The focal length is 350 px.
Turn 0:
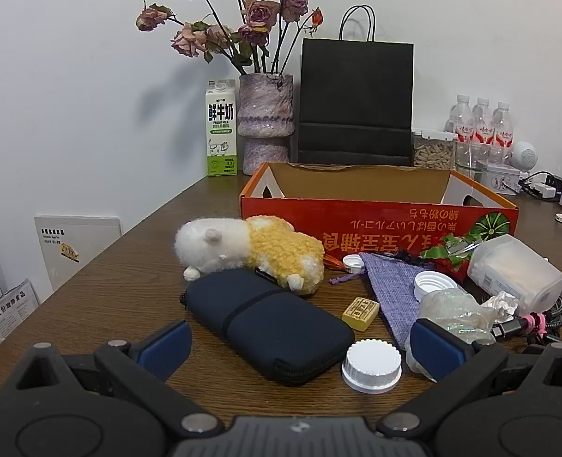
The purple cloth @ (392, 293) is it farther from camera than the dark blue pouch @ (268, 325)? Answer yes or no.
Yes.
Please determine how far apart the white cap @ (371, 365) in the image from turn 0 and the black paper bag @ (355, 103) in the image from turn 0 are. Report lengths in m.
0.636 metres.
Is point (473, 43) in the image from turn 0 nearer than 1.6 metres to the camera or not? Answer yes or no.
Yes.
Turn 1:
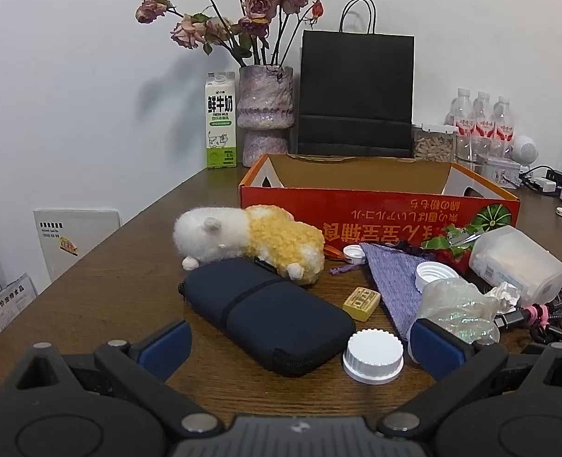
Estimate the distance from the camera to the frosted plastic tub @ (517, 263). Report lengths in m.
0.254 metres.
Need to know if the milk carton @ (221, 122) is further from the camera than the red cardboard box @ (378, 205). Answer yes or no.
Yes.
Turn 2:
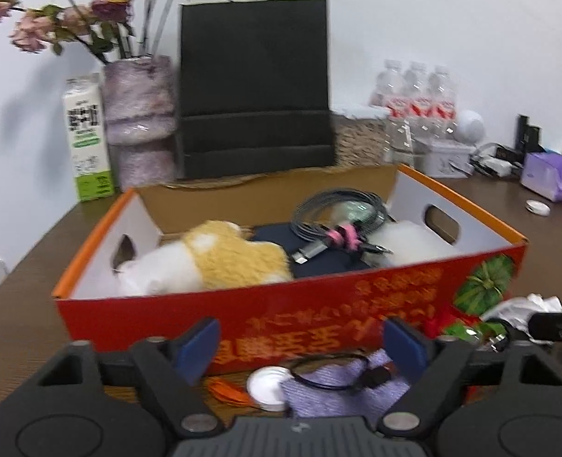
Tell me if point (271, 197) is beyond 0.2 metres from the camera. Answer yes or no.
Yes.
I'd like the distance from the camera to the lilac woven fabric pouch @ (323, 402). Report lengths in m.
0.168 metres.
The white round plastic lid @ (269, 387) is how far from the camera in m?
0.186 metres.
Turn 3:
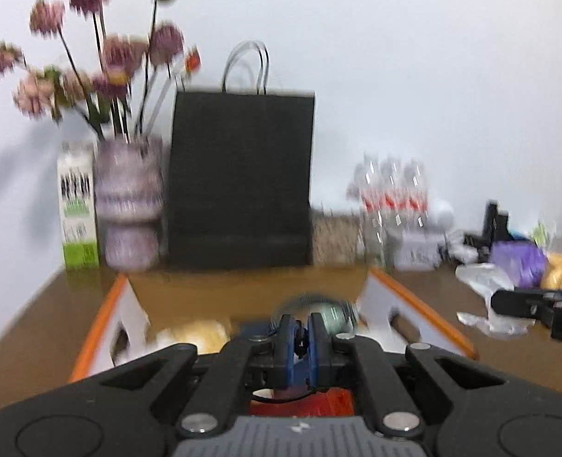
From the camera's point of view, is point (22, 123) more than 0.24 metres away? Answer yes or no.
Yes.
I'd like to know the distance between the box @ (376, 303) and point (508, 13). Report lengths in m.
0.961 metres.
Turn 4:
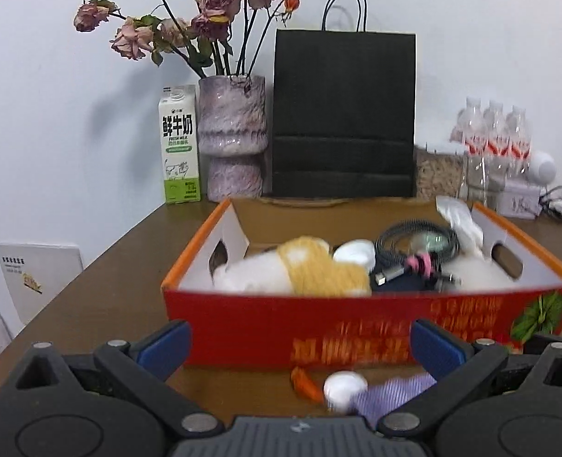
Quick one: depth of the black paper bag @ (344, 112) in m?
0.574 metres.
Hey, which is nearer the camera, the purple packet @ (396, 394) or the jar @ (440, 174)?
The purple packet.
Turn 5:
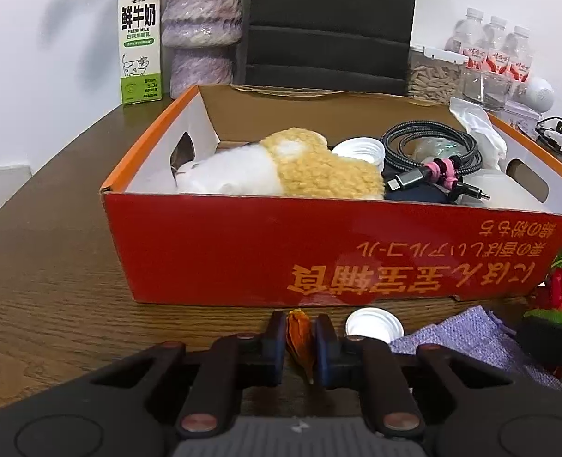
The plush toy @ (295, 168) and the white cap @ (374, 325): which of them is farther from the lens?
The plush toy.
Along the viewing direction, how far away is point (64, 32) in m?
0.527 metres.
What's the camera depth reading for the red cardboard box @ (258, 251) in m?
0.156 metres.
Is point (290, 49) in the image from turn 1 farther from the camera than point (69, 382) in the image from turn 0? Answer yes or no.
Yes.
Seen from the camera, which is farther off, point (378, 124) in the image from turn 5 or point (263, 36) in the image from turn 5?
Point (263, 36) in the image from turn 5.
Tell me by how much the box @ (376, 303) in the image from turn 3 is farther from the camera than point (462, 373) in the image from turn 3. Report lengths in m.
0.353 metres.
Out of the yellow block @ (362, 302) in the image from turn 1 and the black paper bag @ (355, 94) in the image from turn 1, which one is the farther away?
The black paper bag.
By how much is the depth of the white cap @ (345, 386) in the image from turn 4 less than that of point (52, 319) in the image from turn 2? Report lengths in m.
0.053 metres.
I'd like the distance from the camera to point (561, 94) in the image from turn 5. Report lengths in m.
0.577 metres.
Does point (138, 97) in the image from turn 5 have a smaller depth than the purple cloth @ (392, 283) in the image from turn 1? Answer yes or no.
No.
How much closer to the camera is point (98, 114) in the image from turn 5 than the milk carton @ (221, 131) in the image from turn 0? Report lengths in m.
0.149 metres.
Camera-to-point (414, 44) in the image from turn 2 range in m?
0.629 metres.
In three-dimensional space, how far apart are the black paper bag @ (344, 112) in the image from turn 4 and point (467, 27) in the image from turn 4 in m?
0.369 metres.
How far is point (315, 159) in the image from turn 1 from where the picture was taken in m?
0.566 metres.
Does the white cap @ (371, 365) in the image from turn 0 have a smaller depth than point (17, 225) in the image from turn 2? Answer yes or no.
Yes.
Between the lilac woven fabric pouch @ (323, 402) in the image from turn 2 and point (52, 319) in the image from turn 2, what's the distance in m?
0.254 metres.
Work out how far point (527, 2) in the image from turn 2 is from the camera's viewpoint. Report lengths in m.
0.585 metres.
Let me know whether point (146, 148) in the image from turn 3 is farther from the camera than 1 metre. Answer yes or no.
No.
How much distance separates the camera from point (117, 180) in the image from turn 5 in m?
0.148 metres.
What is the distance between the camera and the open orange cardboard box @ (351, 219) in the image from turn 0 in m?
0.361 metres.
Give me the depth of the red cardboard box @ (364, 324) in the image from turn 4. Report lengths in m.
0.216 metres.
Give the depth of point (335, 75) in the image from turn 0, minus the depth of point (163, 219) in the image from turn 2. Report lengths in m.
0.314 metres.
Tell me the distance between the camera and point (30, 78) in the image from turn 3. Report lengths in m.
0.384 metres.
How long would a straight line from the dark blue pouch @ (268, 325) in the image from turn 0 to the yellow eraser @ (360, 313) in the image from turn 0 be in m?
0.080 metres.
